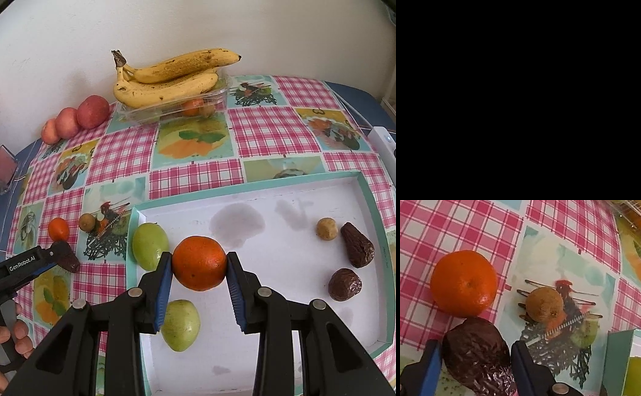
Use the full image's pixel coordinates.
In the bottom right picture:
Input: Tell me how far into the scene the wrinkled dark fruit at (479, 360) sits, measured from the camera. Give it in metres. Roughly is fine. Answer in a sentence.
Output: Relative to the camera, the wrinkled dark fruit at (479, 360) sits at a depth of 0.11 m.
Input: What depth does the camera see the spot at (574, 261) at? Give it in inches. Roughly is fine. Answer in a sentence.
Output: From the lens, the spot at (574, 261) is about 8 in away.
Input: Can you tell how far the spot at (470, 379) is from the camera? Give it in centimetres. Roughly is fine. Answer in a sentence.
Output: Relative to the camera, the spot at (470, 379) sits at a depth of 11 cm.
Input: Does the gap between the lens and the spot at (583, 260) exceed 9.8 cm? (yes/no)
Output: yes
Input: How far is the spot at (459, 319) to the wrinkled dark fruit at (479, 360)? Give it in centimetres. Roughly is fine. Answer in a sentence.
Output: As the crow flies, the spot at (459, 319) to the wrinkled dark fruit at (479, 360) is 4 cm.
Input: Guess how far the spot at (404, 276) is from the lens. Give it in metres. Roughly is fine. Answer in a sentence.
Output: The estimated depth of the spot at (404, 276) from the camera is 0.13 m.
